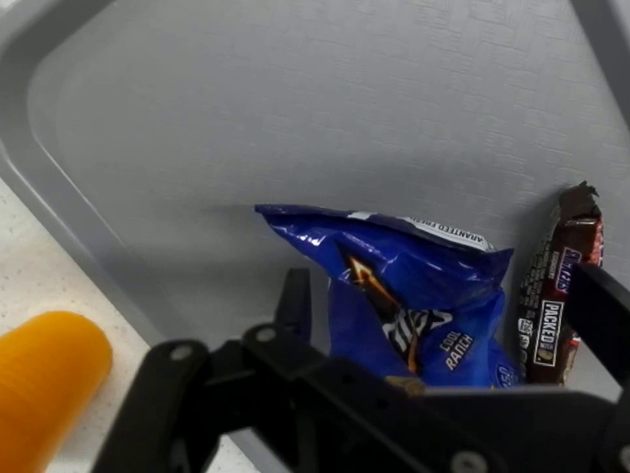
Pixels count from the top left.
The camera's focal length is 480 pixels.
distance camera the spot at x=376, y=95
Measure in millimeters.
239 mm from the camera.
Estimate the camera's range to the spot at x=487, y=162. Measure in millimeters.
244 mm or so.
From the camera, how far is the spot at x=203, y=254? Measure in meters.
Roughly 0.28 m from the viewpoint.
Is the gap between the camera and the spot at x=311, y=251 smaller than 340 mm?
Yes.
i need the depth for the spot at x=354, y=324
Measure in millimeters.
Somewhere near 212 mm.
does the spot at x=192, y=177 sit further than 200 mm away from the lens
Yes.
